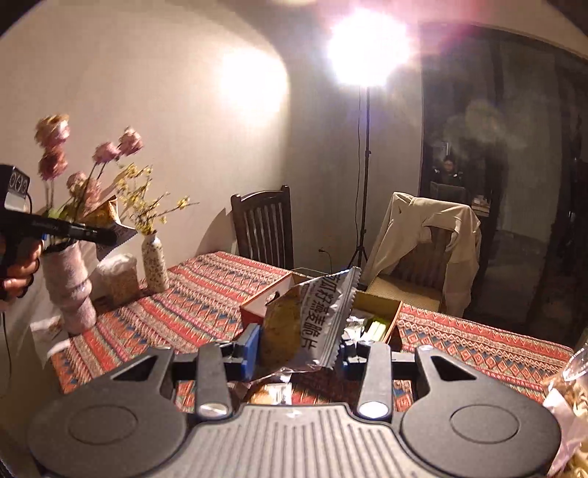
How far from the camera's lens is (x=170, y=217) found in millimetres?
912

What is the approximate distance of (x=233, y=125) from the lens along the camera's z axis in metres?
1.03

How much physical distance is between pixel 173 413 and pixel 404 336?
64.4 cm

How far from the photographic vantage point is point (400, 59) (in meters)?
1.41

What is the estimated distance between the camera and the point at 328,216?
188.9cm

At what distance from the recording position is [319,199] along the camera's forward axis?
5.703ft

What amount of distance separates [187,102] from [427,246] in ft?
4.08

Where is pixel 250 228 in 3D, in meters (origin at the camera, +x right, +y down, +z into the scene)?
(-0.201, -0.168, 1.231)

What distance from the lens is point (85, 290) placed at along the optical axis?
1.840 ft

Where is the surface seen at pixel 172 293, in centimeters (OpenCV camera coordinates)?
(-37.9, 8.8, 78.3)

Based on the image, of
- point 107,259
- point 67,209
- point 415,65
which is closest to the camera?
point 67,209

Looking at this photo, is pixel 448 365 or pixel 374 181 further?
pixel 374 181

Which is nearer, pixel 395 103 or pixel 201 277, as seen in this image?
pixel 201 277

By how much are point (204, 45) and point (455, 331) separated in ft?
4.23

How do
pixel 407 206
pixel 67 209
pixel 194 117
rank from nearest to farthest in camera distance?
1. pixel 67 209
2. pixel 194 117
3. pixel 407 206

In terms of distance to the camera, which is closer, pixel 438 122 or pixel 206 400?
pixel 206 400

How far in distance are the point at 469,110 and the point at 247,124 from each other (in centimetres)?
153.2

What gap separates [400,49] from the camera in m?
1.38

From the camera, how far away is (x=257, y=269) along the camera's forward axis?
962 mm

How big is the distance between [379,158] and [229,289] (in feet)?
4.73

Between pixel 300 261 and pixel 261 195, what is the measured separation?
59.2 centimetres

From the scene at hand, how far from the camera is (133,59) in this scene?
57.1 centimetres

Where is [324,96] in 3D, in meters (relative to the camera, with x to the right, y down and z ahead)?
(0.187, -1.066, 1.487)
